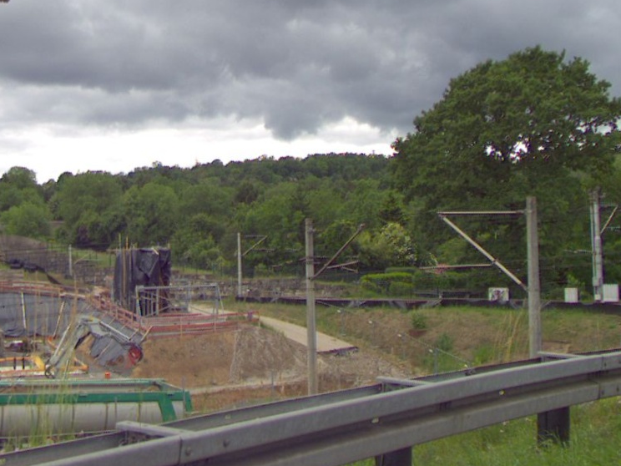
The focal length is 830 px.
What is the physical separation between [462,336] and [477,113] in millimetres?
20550

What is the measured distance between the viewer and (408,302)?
62.7 meters

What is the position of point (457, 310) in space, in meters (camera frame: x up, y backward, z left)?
(-4.81, -57.29, -9.05)

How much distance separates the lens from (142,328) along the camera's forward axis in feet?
167

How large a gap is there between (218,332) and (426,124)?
30.5 m

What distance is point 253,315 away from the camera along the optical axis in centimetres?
5494

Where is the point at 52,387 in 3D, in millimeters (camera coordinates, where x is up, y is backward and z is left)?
(-5360, -28358, 9095)

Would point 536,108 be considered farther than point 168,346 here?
Yes

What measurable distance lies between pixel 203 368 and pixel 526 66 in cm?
3545

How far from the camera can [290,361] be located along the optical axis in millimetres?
52593

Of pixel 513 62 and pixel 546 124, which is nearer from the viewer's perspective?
pixel 546 124

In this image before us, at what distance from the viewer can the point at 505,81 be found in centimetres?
6843

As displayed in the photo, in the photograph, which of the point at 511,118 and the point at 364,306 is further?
the point at 511,118

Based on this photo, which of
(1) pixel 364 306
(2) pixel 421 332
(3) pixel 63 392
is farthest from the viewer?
(1) pixel 364 306

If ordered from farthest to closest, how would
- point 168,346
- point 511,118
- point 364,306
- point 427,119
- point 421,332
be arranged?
point 427,119, point 511,118, point 364,306, point 421,332, point 168,346

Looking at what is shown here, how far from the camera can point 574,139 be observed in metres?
69.6

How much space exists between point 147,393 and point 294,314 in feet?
122

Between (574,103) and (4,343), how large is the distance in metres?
44.9

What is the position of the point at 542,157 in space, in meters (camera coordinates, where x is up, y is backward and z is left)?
(6.17, -77.57, -19.02)

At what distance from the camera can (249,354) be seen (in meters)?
51.8

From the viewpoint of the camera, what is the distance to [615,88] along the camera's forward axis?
69429mm

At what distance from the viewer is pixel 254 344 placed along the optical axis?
5276 cm

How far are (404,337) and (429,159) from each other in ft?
63.2
